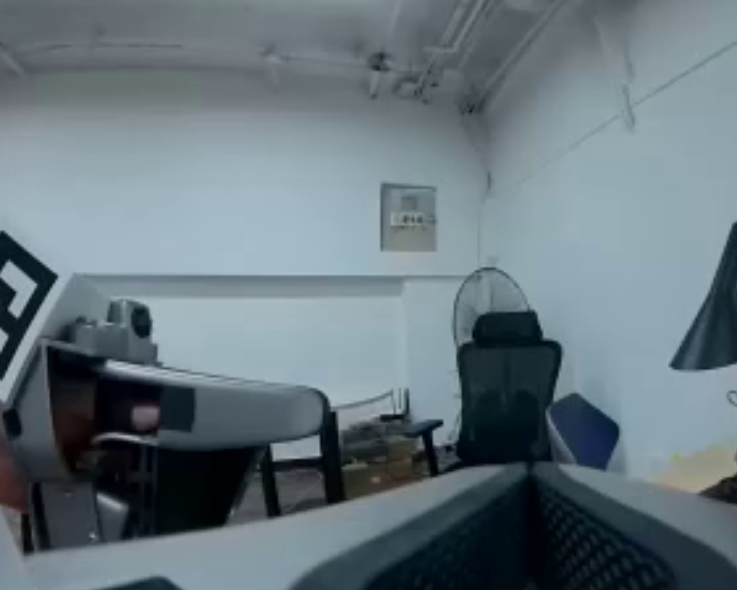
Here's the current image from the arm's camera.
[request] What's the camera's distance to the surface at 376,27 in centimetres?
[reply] 258 cm
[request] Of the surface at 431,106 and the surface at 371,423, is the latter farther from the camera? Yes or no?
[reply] No
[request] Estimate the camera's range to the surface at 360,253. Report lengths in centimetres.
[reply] 311 cm
